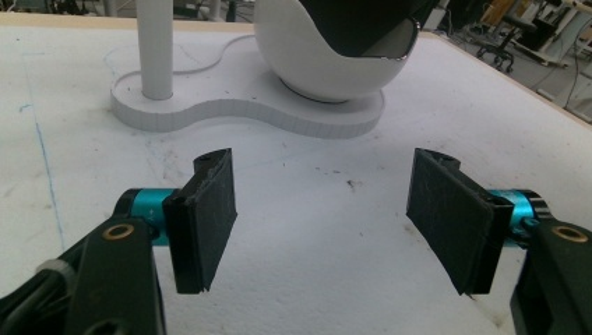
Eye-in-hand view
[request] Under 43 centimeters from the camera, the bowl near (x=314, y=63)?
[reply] Yes.
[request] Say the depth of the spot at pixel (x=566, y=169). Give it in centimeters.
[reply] That's 34.6 centimeters.
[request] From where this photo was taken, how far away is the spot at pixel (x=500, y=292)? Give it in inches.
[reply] 7.5 inches.
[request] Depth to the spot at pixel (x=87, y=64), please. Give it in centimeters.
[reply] That's 23.9 centimeters.
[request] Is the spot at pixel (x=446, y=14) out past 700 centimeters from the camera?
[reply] No.
